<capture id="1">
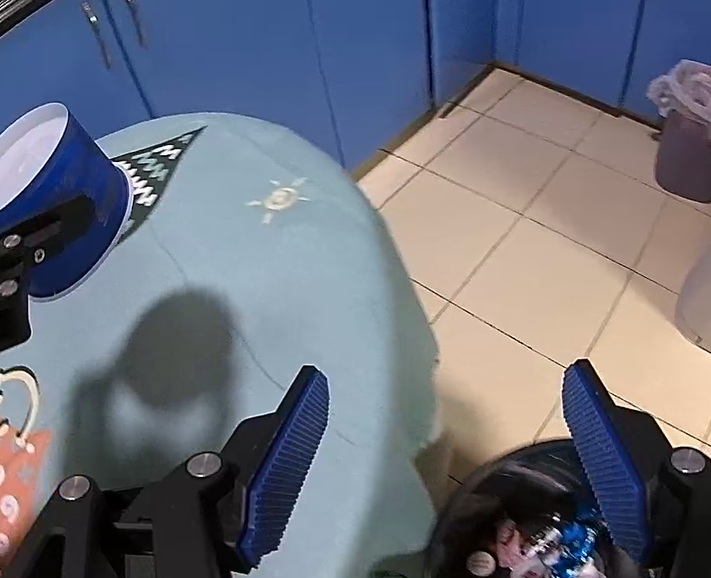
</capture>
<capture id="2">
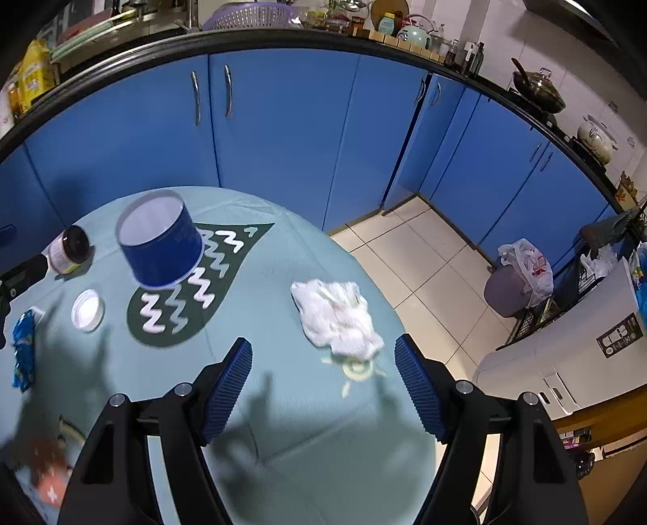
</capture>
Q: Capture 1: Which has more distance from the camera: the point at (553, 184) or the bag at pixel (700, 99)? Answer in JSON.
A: {"result": "point at (553, 184)"}
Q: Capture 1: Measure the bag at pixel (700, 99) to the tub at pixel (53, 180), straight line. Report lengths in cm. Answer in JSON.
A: {"result_cm": 119.6}
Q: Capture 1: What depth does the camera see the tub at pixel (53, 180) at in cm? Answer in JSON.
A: {"result_cm": 16.4}
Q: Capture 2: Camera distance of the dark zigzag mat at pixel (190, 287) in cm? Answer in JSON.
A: {"result_cm": 19.6}
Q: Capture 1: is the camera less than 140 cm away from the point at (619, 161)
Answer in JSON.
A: {"result": true}
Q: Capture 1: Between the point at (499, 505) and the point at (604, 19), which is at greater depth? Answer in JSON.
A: {"result": "point at (604, 19)"}
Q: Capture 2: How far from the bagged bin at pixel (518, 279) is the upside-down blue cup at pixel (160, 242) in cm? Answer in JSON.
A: {"result_cm": 114.8}
